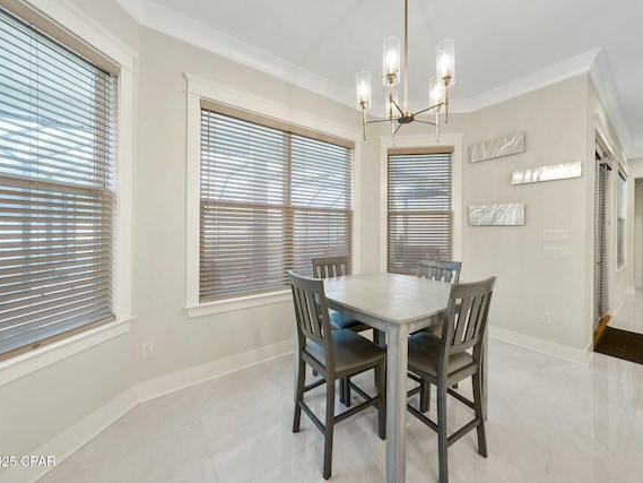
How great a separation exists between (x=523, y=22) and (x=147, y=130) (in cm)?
300

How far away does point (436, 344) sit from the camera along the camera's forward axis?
1574 millimetres

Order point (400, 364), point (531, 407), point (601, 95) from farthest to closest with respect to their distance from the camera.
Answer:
point (601, 95) → point (531, 407) → point (400, 364)

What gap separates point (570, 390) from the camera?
194 cm

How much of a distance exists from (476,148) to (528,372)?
246cm

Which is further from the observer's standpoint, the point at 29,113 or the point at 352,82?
the point at 352,82

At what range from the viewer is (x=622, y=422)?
1.58m

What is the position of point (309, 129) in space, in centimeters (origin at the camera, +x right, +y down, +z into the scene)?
(-12, -121, 282)

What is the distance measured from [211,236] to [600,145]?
4.27 meters

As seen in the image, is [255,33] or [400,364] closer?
[400,364]

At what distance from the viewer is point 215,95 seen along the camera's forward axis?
225cm

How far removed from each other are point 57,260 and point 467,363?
234cm

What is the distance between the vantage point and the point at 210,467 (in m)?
1.42

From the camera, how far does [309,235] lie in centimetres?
287

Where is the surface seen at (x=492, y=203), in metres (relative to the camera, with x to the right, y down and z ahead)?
(2.03, -0.45, 2.94)

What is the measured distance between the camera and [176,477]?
137 centimetres

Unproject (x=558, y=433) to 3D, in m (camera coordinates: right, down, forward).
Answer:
(1.48, 1.19, 1.52)

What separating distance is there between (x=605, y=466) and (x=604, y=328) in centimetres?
283

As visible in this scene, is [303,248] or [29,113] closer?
[29,113]

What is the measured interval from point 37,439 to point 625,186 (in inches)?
318

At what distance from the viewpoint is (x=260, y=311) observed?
2532 millimetres

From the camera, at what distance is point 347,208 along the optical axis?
3155 mm

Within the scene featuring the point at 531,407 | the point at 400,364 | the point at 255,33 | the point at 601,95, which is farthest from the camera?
the point at 601,95
